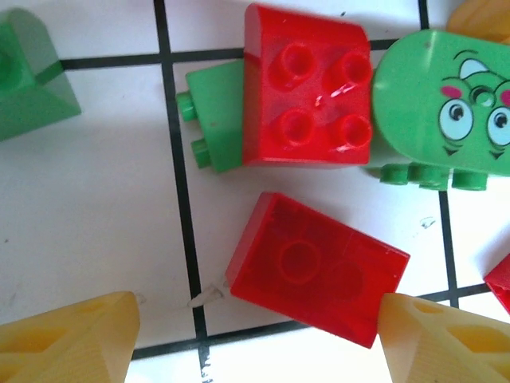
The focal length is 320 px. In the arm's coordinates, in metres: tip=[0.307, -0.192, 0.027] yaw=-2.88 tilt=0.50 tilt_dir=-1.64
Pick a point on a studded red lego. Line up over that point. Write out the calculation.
Studded red lego: pixel (307, 95)
Where the gripper would land: (258, 308)
Offset right in the picture ≈ 0.009 m
Offset up in the picture ≈ 0.059 m
Picture right, in the arm's axes = (cos(yaw), sin(yaw)) = (cos(-2.88), sin(-2.88)) = (-0.966, -0.259)
Picture up, in the arm's axes = (-sin(yaw), cos(yaw)) = (0.259, -0.966)
Move = offset right * picture right + offset up * picture up = 0.009 * (-0.966, -0.259) + 0.059 * (0.259, -0.966) = (0.007, -0.059) m
New position = tip + move = (0.307, -0.192) + (0.007, -0.059) = (0.314, -0.251) m
Distance to move = sqrt(0.007^2 + (-0.059)^2) = 0.059 m
Lined up before moving (within 0.02 m)? 0.059 >= 0.02, so no
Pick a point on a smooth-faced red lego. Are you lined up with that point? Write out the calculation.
Smooth-faced red lego: pixel (319, 267)
Where the gripper would land: (258, 308)
Offset right in the picture ≈ 0.018 m
Offset up in the picture ≈ 0.012 m
Picture right, in the arm's axes = (cos(yaw), sin(yaw)) = (cos(-2.88), sin(-2.88)) = (-0.966, -0.259)
Picture up, in the arm's axes = (-sin(yaw), cos(yaw)) = (0.259, -0.966)
Move = offset right * picture right + offset up * picture up = 0.018 * (-0.966, -0.259) + 0.012 * (0.259, -0.966) = (-0.014, -0.016) m
New position = tip + move = (0.307, -0.192) + (-0.014, -0.016) = (0.293, -0.208) m
Distance to move = sqrt((-0.014)^2 + (-0.016)^2) = 0.021 m
Lined up (within 0.02 m)? 0.021 >= 0.02, so no
